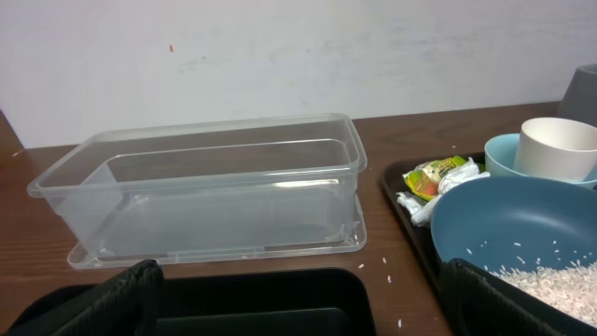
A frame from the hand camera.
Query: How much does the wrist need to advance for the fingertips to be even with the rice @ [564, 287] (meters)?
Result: 0.11 meters.
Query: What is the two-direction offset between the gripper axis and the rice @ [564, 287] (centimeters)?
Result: 22 centimeters right and 13 centimeters down.
